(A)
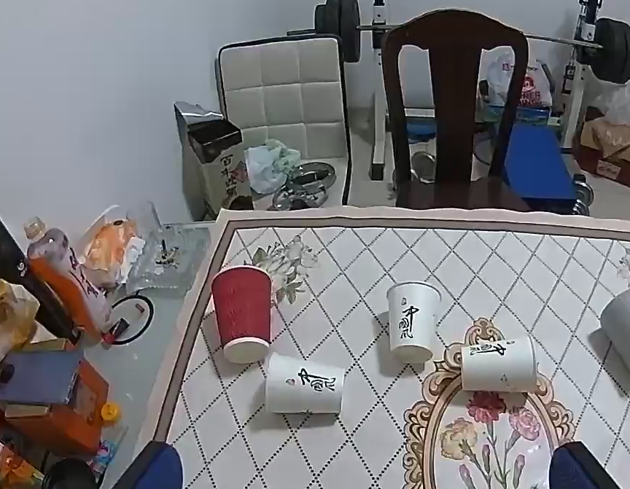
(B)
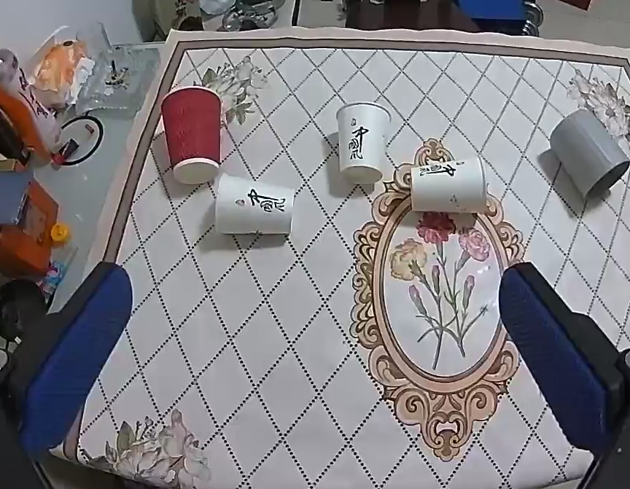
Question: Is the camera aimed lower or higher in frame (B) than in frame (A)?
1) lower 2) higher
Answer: 1)

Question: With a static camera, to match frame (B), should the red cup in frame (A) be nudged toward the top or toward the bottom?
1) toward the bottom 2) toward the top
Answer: 2)

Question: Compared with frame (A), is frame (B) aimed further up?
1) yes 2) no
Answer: 2)

